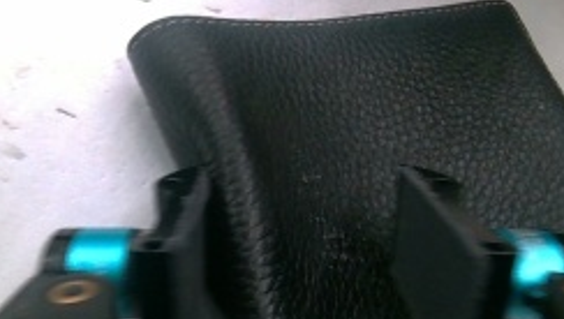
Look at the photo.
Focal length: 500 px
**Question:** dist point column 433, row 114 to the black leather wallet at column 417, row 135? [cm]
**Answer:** 0.7 cm

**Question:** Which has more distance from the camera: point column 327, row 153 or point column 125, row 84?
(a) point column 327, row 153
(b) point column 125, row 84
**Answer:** b

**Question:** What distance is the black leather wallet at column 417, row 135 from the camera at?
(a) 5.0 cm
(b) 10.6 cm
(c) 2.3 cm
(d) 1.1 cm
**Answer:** b

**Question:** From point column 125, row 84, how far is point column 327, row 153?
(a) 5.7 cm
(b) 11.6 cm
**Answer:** a

